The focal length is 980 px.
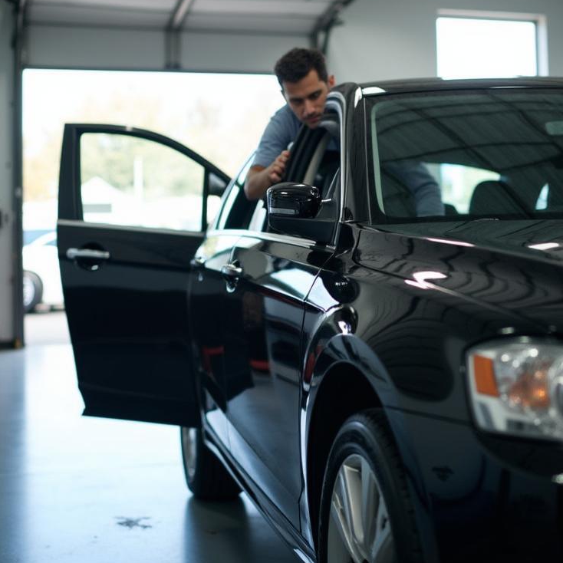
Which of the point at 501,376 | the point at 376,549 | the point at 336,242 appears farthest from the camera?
the point at 336,242

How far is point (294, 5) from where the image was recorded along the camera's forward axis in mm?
11090

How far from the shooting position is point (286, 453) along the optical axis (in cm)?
237

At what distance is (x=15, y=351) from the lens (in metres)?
10.4

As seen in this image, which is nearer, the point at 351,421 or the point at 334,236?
the point at 351,421

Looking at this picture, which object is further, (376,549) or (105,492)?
(105,492)

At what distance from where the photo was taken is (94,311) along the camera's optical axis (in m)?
3.84

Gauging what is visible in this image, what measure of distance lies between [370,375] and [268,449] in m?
0.91

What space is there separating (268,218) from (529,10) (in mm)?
11008

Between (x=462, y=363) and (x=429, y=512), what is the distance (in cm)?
23

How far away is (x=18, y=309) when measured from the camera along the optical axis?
10.8 metres

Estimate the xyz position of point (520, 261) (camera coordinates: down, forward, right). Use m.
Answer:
(-0.03, 1.62, 0.40)

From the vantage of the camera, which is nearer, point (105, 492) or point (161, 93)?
point (105, 492)

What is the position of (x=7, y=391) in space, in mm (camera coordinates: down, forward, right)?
(838, 7528, -2090)

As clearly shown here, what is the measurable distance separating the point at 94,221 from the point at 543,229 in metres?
2.35

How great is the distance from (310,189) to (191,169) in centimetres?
1185

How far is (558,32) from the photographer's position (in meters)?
12.6

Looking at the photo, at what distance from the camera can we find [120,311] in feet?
12.5

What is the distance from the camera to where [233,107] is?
12.3 meters

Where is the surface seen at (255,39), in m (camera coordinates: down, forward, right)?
(-2.92, 11.72, -0.31)

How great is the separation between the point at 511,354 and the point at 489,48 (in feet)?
38.7

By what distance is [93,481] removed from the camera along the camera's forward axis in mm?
4498

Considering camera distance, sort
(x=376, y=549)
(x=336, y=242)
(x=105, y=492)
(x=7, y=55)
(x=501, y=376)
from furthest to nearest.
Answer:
(x=7, y=55)
(x=105, y=492)
(x=336, y=242)
(x=376, y=549)
(x=501, y=376)
